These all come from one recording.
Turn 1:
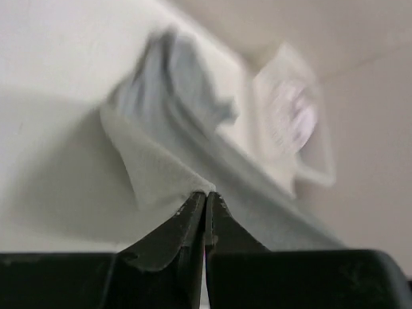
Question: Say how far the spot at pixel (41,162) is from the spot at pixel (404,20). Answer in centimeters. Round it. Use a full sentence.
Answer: The spot at pixel (41,162) and the spot at pixel (404,20) are 84 cm apart.

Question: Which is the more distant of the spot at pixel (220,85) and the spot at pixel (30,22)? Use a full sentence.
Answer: Comparing the spot at pixel (30,22) and the spot at pixel (220,85), the more distant object is the spot at pixel (220,85).

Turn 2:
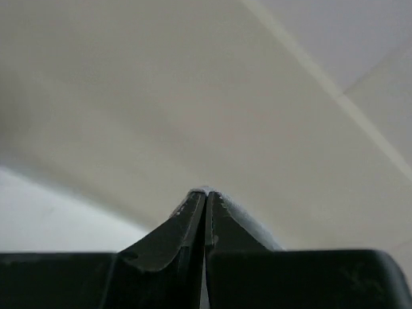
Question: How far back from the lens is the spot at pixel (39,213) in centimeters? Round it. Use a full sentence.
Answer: Along the camera's viewing axis, the spot at pixel (39,213) is 63 cm out.

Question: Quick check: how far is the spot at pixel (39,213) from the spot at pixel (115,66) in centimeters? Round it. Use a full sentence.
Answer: Between the spot at pixel (39,213) and the spot at pixel (115,66), the distance is 34 cm.

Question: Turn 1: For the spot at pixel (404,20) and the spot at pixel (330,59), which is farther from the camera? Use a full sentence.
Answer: Depth comparison of the spot at pixel (404,20) and the spot at pixel (330,59): the farther is the spot at pixel (330,59).

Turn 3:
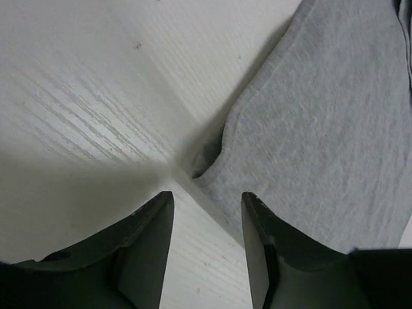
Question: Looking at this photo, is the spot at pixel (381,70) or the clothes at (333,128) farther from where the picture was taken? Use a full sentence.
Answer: Comparing the spot at pixel (381,70) with the clothes at (333,128), the object at greater depth is the spot at pixel (381,70).

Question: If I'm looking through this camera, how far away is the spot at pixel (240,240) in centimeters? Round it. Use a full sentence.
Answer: Measured from the camera, the spot at pixel (240,240) is 21 cm away.

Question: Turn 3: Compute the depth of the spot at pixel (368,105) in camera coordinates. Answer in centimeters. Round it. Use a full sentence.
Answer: The depth of the spot at pixel (368,105) is 32 cm.

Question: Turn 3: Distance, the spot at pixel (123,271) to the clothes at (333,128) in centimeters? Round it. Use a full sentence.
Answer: The estimated distance from the clothes at (333,128) to the spot at pixel (123,271) is 24 cm.

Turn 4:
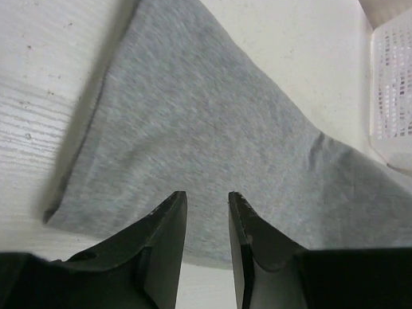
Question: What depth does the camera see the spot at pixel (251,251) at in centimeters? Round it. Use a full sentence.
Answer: The distance between the lens and the spot at pixel (251,251) is 8 cm.

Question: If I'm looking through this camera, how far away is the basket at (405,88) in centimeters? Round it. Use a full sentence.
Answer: The basket at (405,88) is at a depth of 59 cm.

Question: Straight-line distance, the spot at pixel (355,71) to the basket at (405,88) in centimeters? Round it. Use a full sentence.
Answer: The basket at (405,88) lies at a distance from the spot at pixel (355,71) of about 11 cm.

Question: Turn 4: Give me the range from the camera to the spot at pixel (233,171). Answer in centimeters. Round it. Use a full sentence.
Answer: Looking through the camera, the spot at pixel (233,171) is about 27 cm away.

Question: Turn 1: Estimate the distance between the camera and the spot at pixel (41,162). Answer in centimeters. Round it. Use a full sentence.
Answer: The distance between the lens and the spot at pixel (41,162) is 38 cm.

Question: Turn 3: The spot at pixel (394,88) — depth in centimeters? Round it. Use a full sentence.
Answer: From the lens, the spot at pixel (394,88) is about 36 cm away.

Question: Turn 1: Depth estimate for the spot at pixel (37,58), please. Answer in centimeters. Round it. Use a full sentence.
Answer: Seen from the camera, the spot at pixel (37,58) lies at a depth of 41 cm.

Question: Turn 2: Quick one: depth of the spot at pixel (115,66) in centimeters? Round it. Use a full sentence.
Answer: The estimated depth of the spot at pixel (115,66) from the camera is 55 cm.

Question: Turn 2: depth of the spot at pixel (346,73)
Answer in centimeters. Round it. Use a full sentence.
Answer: The spot at pixel (346,73) is at a depth of 58 cm.

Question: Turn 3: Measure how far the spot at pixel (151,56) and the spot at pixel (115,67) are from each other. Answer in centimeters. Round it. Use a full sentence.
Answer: Between the spot at pixel (151,56) and the spot at pixel (115,67), the distance is 2 cm.

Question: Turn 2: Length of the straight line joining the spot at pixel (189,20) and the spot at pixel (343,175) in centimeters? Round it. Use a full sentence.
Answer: The Euclidean distance from the spot at pixel (189,20) to the spot at pixel (343,175) measures 49 cm.

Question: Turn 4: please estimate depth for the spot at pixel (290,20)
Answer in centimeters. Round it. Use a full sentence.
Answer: The spot at pixel (290,20) has a depth from the camera of 38 cm.

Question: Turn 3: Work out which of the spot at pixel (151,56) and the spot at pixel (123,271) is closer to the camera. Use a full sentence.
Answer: Weighing the spot at pixel (151,56) against the spot at pixel (123,271) for camera distance, the nearer is the spot at pixel (123,271).

